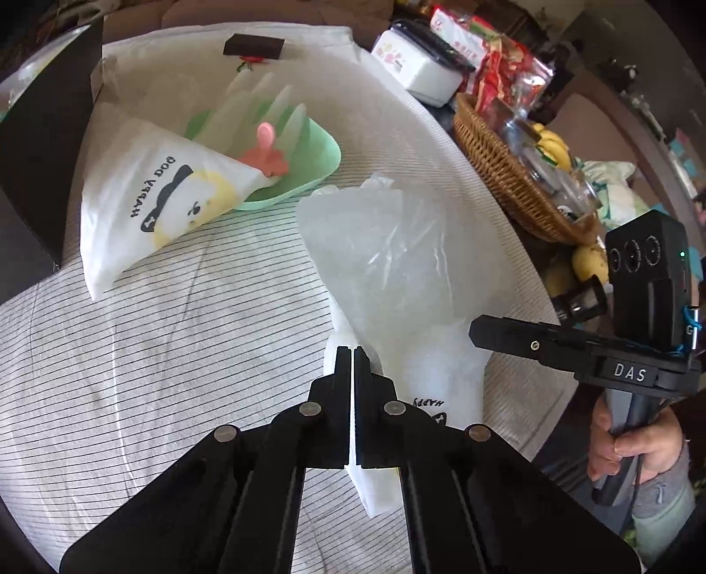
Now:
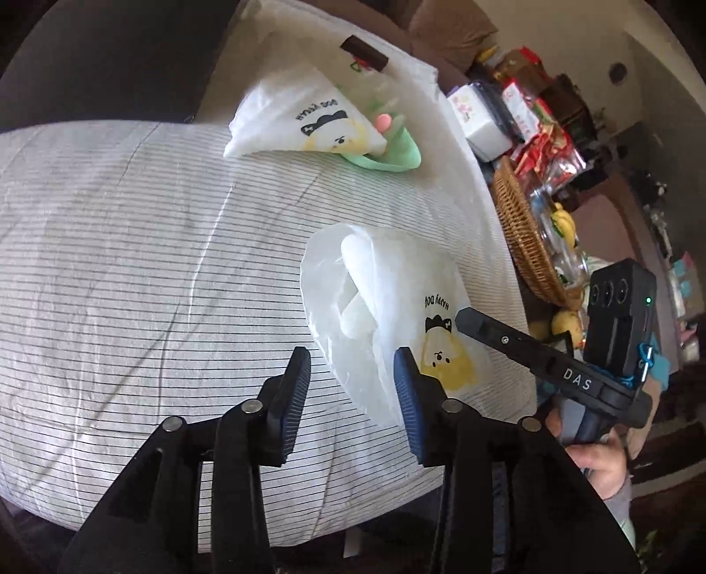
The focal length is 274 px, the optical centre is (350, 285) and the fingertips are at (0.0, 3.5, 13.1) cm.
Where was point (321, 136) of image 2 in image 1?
[168, 220]
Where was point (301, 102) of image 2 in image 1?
[130, 189]
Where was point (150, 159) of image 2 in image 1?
[43, 337]
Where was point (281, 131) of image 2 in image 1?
[122, 245]
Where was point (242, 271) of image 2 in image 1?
[157, 432]
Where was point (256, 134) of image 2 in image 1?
[101, 265]
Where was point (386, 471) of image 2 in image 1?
[392, 555]
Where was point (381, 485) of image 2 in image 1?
[389, 567]
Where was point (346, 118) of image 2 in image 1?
[192, 174]
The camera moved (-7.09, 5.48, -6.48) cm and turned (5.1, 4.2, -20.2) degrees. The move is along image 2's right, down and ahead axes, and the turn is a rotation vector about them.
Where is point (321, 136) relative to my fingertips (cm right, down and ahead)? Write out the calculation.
Match in image 1: (168, 220)
Lens distortion: too large to triangulate
Depth by eye: about 18.7 cm
Right of the camera: about -2.3 cm
Down from the camera: about -11.4 cm
Offset = (right, down, depth) - fingertips = (-2.3, -11.4, 18.7) - (0.0, 3.5, 13.1) = (-2.3, -14.9, 5.6) cm
If I closed now, would that point be between the fingertips? no
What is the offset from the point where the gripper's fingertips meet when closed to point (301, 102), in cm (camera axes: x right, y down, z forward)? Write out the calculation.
Match in image 1: (130, 189)
Lens distortion: too large to triangulate
Depth by eye: about 17.5 cm
Right of the camera: about -3.8 cm
Down from the camera: about -14.2 cm
Offset = (right, down, depth) - fingertips = (-3.8, -14.2, 17.5) - (0.0, 3.5, 13.1) = (-3.8, -17.7, 4.4) cm
If I closed now, would that point be between the fingertips? no
